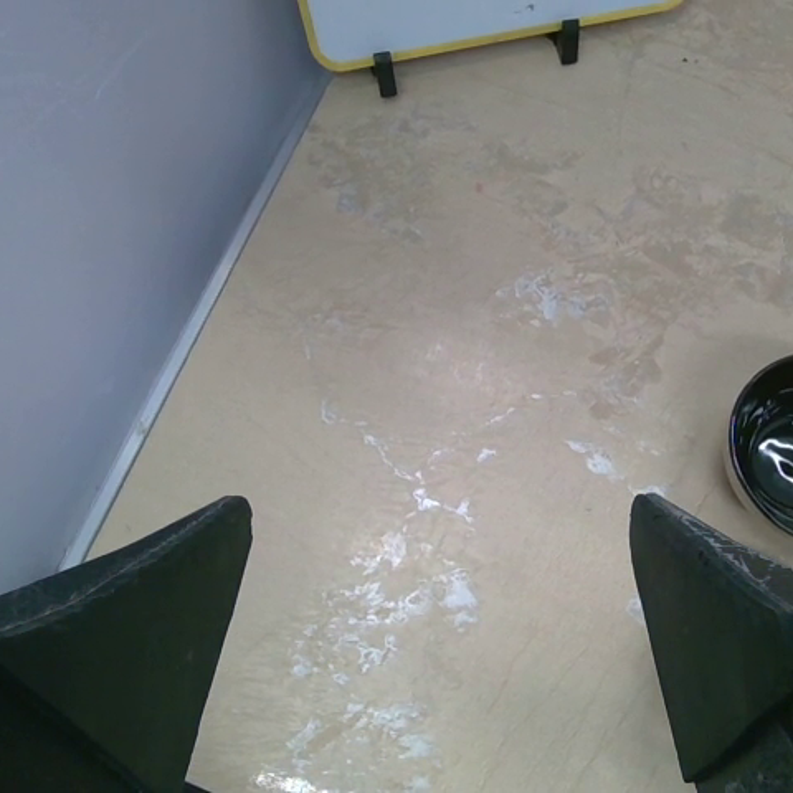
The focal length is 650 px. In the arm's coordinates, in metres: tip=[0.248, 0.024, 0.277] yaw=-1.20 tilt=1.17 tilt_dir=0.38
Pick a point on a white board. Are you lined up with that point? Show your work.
White board: at (351, 32)
Where the gripper would land if lowered vertically: (466, 583)
Gap right in the image ≈ -0.082 m
Gap up in the image ≈ 0.384 m
Image right, in the arm's axes = (cos(yaw), sin(yaw)) = (cos(-1.20), sin(-1.20)) = (0.362, -0.932)
Image up, in the arm's axes = (-sin(yaw), cos(yaw)) = (0.932, 0.362)
Move = gap right × image right + gap up × image up = -0.082 × (0.362, -0.932) + 0.384 × (0.932, 0.362) = (0.328, 0.215) m
Target = tip + move = (0.248, 0.024) + (0.328, 0.215) = (0.576, 0.239) m
Length of the move = √(0.328² + 0.215²) = 0.392 m
Lined up (within 0.02 m)? 0.392 ≥ 0.02, so no
